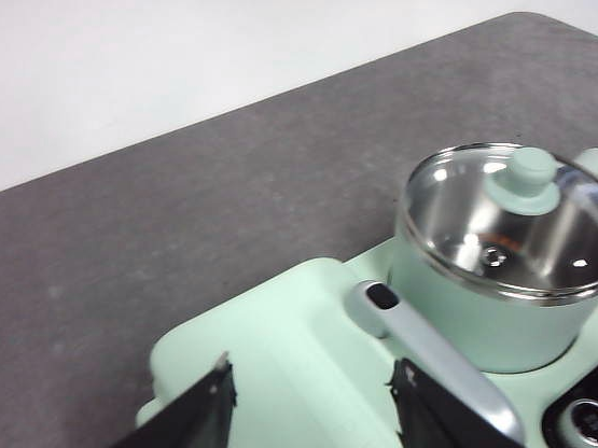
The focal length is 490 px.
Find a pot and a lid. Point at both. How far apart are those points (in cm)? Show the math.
Pot: pixel (471, 212), depth ≈ 37.7 cm
Lid: pixel (512, 209), depth ≈ 32.8 cm
Gap across the image ≈ 1.2 cm
Depth gap = 37.7 − 32.8 = 4.9 cm
Total distance = √(gap across the image² + depth gap²) = √(1.2² + 4.9²) = 5.0 cm
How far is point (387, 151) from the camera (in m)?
0.65
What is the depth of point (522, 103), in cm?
73.4
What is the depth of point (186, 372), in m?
0.33
